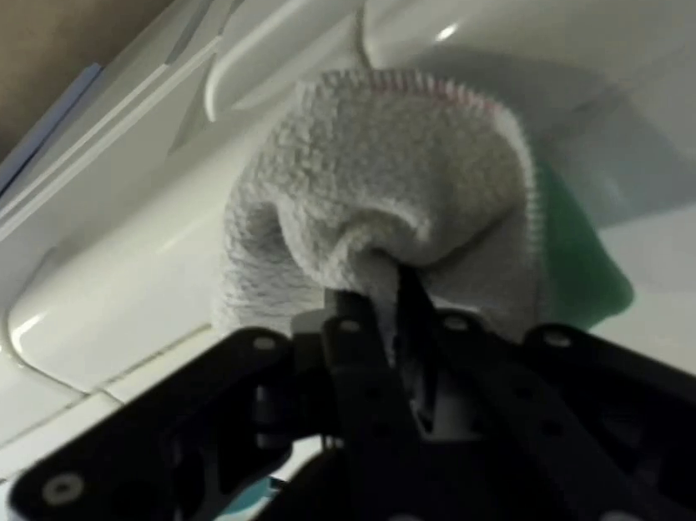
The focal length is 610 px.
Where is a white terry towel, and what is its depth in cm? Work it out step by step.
Pixel: (385, 182)
Edges: (231, 194), (541, 218)
Size in pixels = √((541 - 231)² + (218 - 194)²) = 311 px
True size ≈ 7.4 cm
Distance = focal length · true size / size in pixels = 610 · 7.4 / 311 = 14.5 cm
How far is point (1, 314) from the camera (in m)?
0.23
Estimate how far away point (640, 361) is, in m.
0.11
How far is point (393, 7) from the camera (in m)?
0.15
